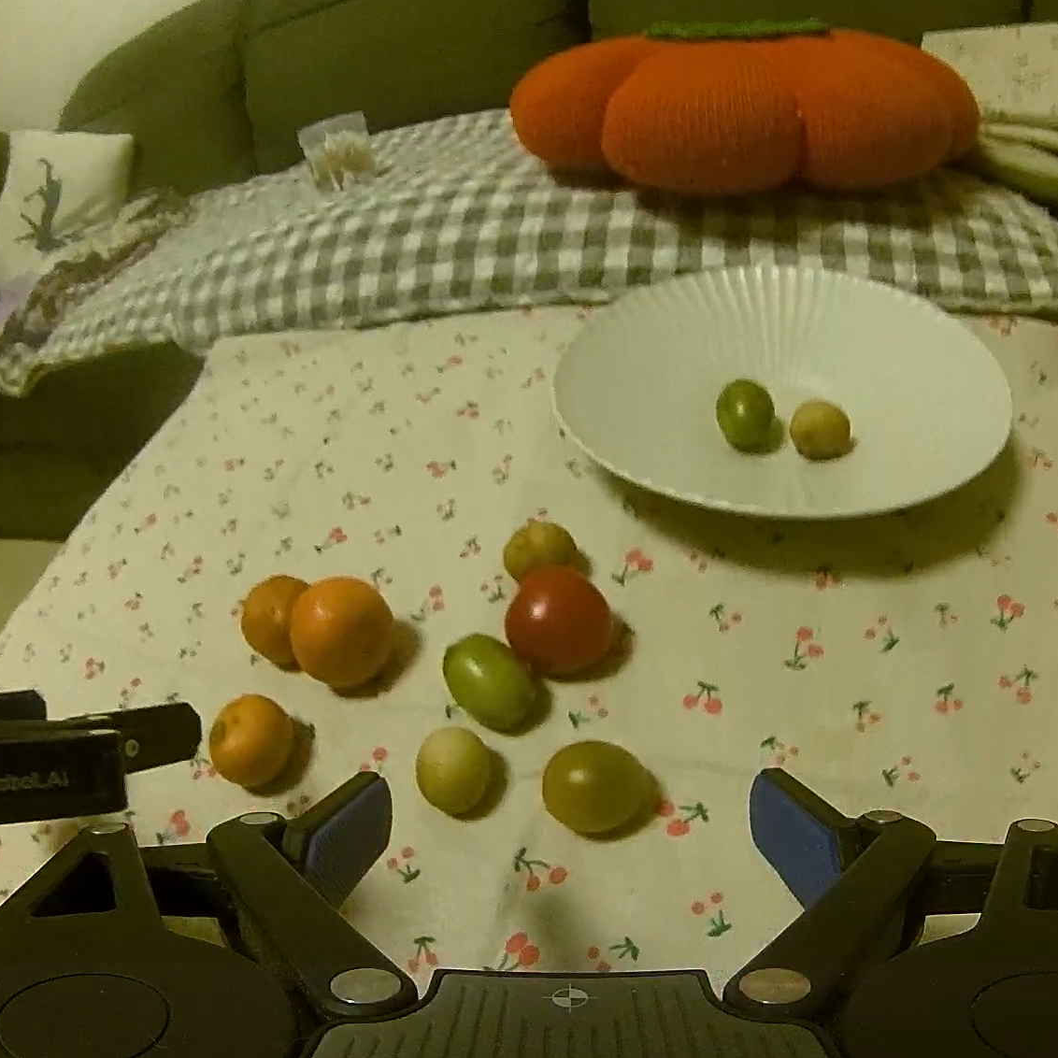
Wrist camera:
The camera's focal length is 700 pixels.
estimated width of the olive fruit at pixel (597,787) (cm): 3.1
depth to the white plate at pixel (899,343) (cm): 31.3
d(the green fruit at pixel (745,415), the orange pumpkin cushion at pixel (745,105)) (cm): 22.1
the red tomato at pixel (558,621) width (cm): 3.6
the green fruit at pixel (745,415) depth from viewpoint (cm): 29.7
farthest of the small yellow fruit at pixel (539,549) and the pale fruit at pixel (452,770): small yellow fruit
